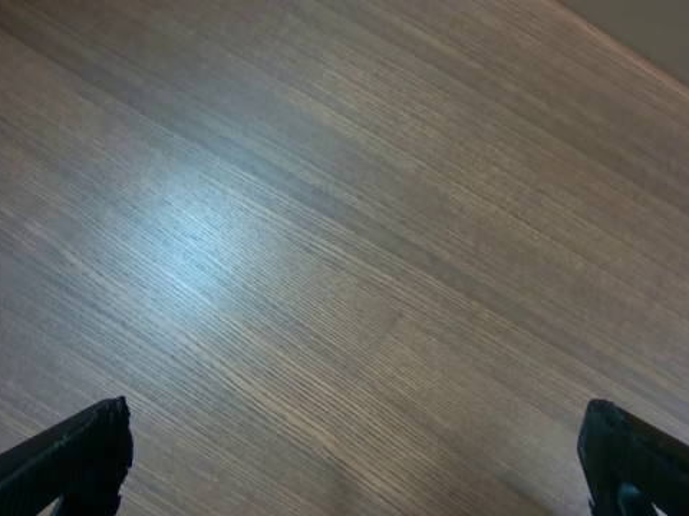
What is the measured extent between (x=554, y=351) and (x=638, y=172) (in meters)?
0.156

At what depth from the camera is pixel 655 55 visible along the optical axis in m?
0.362

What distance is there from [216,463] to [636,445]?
10.15 inches

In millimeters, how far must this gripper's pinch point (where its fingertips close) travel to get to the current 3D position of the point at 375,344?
209

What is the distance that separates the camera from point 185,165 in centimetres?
32.3

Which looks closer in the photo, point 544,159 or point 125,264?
point 125,264

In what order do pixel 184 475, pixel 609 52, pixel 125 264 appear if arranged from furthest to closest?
1. pixel 609 52
2. pixel 125 264
3. pixel 184 475

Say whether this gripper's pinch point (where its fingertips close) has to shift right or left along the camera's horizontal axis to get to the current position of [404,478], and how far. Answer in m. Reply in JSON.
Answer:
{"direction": "right", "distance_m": 0.034}

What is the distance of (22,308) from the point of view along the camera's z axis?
0.965 feet

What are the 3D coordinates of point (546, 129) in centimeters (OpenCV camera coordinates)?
(15.3, -9.7, 34.7)

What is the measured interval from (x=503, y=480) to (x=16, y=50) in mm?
442

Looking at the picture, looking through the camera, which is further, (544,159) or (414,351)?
(544,159)

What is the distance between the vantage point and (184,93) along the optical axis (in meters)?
0.336

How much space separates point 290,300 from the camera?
1.002 ft

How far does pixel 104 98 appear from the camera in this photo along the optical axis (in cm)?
33.1

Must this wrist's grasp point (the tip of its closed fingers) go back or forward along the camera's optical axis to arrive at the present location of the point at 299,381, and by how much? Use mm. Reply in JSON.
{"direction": "forward", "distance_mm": 199}

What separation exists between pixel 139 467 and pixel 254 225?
6.41 inches

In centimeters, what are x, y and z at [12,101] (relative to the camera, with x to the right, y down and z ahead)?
(-22.9, -10.8, 32.6)

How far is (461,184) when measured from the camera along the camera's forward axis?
1.090 ft

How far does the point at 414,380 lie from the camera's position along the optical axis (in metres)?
0.298

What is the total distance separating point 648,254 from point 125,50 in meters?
0.407

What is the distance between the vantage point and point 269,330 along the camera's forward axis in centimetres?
30.0

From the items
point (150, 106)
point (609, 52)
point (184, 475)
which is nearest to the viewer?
point (184, 475)

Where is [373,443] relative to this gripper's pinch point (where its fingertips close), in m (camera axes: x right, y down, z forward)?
(0.016, 0.081, 0.193)

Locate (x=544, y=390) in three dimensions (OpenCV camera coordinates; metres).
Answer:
(0.132, 0.088, 0.301)

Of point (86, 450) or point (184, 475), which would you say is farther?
point (184, 475)

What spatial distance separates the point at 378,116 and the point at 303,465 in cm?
24.2
